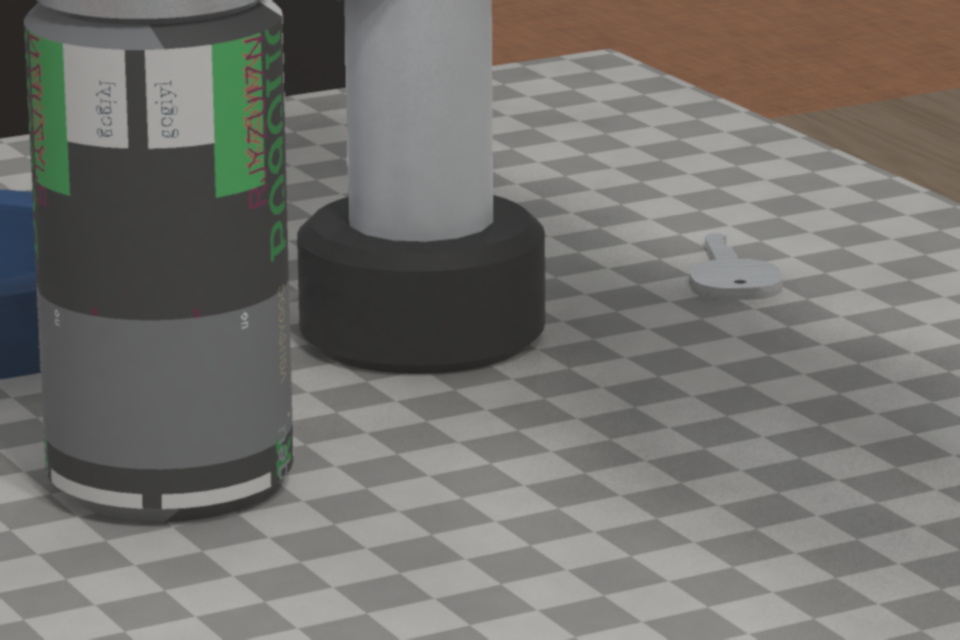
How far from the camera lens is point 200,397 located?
93.0 cm

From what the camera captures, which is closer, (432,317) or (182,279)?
(182,279)

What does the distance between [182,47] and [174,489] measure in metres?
0.112

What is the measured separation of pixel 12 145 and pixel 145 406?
0.351m

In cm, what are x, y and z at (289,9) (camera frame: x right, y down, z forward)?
(-7.6, -12.4, 151.9)

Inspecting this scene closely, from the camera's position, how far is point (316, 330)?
1056mm

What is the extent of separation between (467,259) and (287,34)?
1.639 feet

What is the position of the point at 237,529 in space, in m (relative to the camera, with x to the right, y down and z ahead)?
(-0.060, 0.052, 0.940)

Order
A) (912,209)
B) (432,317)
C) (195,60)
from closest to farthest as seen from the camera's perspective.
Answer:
(195,60) → (432,317) → (912,209)

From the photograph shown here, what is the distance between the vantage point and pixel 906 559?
36.17 inches

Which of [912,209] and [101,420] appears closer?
[101,420]

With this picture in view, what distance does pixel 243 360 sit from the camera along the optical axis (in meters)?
0.934

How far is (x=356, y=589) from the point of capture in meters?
0.904

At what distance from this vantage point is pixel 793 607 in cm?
89.2

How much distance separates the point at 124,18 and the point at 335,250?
6.28 inches

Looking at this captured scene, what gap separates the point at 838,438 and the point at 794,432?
0.012 meters

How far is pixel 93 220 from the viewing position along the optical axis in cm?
91.7

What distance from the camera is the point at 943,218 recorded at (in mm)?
1179

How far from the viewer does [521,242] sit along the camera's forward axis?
3.444ft

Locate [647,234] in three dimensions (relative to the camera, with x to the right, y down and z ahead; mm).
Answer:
(51, -26, 1166)

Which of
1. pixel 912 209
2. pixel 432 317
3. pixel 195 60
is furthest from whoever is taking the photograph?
pixel 912 209

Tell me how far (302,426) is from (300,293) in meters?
0.065

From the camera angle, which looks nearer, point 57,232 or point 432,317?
point 57,232
